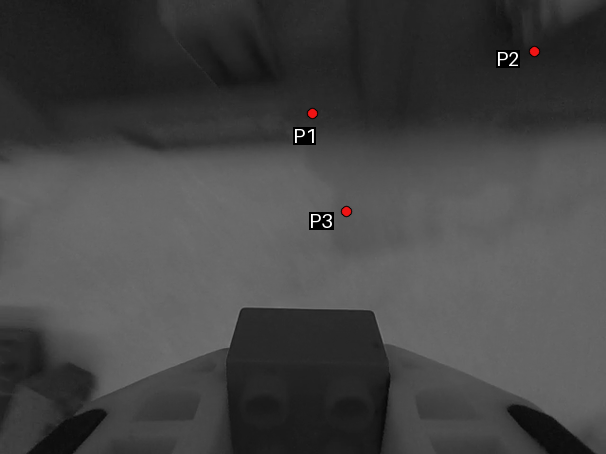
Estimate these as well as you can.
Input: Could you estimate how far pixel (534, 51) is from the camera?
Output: Around 7.4 in.
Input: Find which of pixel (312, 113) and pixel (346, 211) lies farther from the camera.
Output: Pixel (346, 211).
